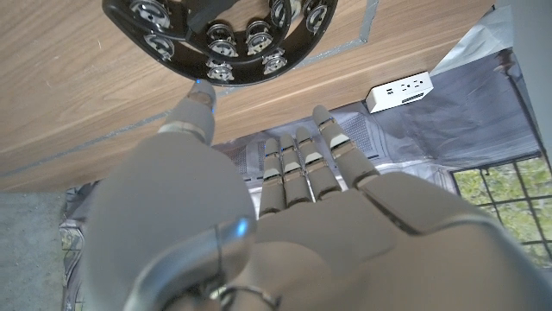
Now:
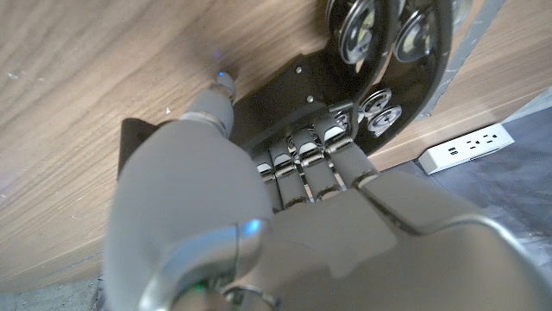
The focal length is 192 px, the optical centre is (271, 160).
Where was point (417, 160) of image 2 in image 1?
[364, 100]
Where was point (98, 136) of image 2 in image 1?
out of view
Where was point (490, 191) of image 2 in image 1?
[409, 127]
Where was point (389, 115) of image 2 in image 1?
[320, 13]
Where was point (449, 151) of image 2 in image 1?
[387, 91]
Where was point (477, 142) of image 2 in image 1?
[408, 85]
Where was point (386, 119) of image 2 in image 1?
[320, 19]
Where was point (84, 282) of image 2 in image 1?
[51, 194]
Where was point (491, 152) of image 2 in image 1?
[418, 97]
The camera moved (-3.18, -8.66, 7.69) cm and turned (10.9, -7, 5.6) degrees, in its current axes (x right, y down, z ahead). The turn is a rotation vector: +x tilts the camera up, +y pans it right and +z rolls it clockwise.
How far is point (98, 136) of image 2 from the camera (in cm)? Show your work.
Same point in image 1: out of view, so can't triangulate
Estimated depth ≈ 15.2 cm
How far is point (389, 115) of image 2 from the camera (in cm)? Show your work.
Same point in image 1: (320, 13)
Lens distortion: small, but non-square pixels can throw off triangulation
Estimated depth ≈ 17.3 cm
